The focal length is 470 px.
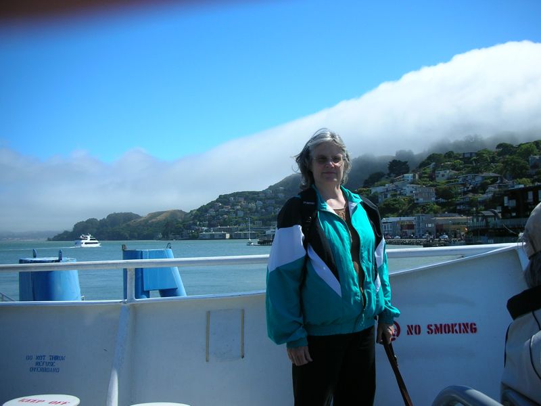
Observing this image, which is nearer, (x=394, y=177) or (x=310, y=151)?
(x=310, y=151)

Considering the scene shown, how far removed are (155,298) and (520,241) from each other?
234 centimetres

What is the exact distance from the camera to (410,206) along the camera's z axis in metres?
17.0

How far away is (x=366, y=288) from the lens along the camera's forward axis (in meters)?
2.29

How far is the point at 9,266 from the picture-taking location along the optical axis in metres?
3.31

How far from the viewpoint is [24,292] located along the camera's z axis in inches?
174

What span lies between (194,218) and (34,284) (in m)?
30.3

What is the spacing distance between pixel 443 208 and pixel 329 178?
2975 centimetres

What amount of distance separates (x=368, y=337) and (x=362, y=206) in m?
0.69

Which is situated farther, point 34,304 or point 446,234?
point 446,234

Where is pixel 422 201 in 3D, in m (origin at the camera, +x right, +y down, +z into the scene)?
(6.98, -0.05, 21.48)

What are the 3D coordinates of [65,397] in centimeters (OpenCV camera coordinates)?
(-125, 119, 286)

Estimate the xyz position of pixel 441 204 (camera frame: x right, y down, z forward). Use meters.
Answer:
(10.94, 0.06, 29.94)

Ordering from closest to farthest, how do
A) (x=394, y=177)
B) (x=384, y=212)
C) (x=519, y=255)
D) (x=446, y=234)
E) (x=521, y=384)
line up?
(x=521, y=384) → (x=519, y=255) → (x=384, y=212) → (x=394, y=177) → (x=446, y=234)

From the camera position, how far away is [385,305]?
2553 mm

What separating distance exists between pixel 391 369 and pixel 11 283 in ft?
105

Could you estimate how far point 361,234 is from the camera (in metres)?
2.36

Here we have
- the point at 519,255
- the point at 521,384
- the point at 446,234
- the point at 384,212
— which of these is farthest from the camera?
the point at 446,234

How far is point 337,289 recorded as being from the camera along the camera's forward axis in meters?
2.19

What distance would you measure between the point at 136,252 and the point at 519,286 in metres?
3.30

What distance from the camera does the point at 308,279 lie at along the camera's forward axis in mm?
2223

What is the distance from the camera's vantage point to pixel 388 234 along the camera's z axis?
3736 millimetres

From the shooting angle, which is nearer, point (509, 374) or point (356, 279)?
point (509, 374)
